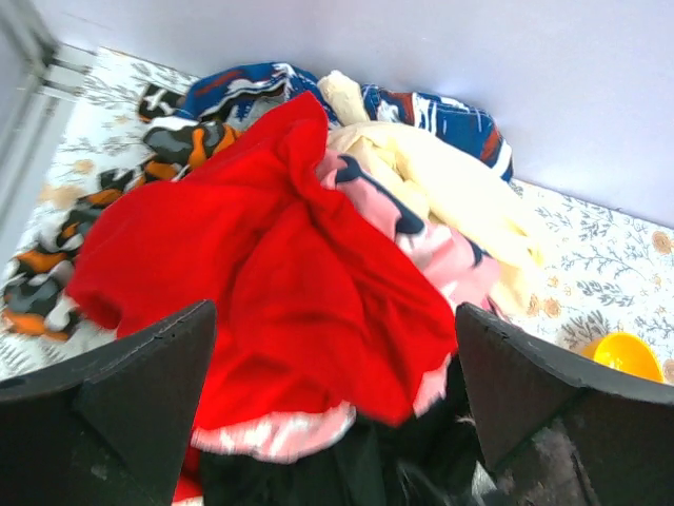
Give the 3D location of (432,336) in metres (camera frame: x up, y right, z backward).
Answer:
(-0.057, 0.067, -0.293)

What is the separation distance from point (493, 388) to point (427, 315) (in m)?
0.183

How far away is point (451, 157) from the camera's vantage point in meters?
0.377

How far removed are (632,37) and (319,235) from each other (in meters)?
0.326

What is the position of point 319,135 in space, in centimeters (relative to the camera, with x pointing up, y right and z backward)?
(9.6, -1.5, -32.3)

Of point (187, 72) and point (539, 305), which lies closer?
point (187, 72)

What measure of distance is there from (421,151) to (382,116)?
84 millimetres

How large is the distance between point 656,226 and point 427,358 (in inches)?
23.49

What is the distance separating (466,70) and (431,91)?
46mm

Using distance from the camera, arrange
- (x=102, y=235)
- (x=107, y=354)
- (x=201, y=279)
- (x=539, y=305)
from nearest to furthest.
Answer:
(x=107, y=354) → (x=201, y=279) → (x=102, y=235) → (x=539, y=305)

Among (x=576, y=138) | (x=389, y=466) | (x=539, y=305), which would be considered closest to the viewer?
(x=389, y=466)

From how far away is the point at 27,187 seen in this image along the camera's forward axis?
436mm

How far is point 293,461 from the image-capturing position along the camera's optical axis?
365mm

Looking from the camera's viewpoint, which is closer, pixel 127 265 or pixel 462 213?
pixel 127 265

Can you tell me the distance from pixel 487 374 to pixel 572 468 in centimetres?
4.2

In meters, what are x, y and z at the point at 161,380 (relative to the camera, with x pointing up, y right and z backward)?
(-0.031, -0.045, -0.104)

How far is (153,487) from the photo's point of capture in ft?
0.326

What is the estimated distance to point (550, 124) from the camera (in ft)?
1.574

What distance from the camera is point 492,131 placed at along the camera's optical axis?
0.454 metres

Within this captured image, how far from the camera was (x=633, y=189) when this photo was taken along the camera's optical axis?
58.2 cm

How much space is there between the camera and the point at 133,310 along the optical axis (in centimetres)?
26.6

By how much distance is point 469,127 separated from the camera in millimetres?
441

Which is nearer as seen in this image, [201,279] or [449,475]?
[201,279]
